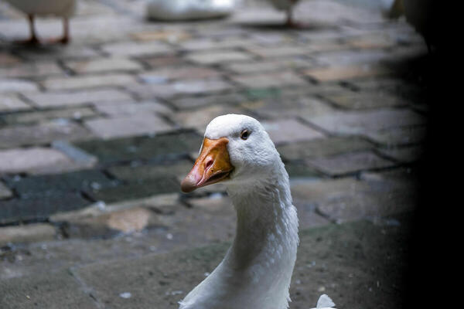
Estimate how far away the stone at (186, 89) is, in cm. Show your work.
Edge pixels: (133, 92), (230, 85)
True span ≈ 25.3 cm
Span in pixels = √((230 - 133)² + (92 - 85)²) = 97 px
Focal length ≈ 1070 px
Depth = focal length · true span / span in pixels = 1070 · 25.3 / 97 = 279.1 cm
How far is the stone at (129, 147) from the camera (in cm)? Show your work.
Edge pixels: (79, 148), (201, 136)
True span ≈ 26.2 cm
Span in pixels = √((201 - 79)² + (148 - 136)²) = 123 px
Depth = focal length · true span / span in pixels = 1070 · 26.2 / 123 = 227.9 cm
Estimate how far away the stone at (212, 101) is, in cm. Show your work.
Edge pixels: (173, 104), (245, 97)
True span ≈ 18.1 cm
Span in pixels = √((245 - 173)² + (104 - 97)²) = 72 px
Depth = focal length · true span / span in pixels = 1070 · 18.1 / 72 = 269.0 cm
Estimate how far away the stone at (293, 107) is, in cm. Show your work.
Edge pixels: (248, 109), (327, 104)
True span ≈ 19.6 cm
Span in pixels = √((327 - 248)² + (109 - 104)²) = 79 px
Depth = focal length · true span / span in pixels = 1070 · 19.6 / 79 = 265.5 cm
